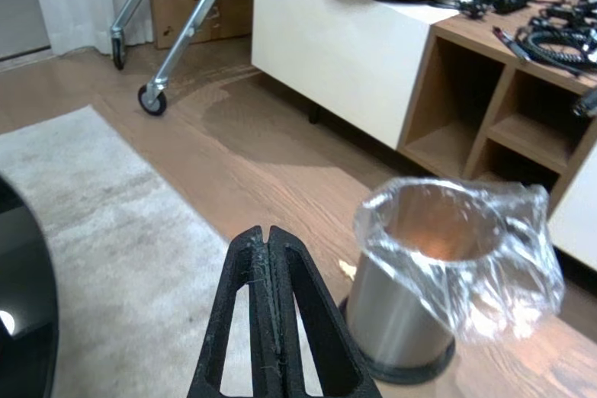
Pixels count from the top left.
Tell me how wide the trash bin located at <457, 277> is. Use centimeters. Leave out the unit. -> 29.9
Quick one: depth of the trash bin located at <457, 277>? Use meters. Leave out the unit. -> 0.677
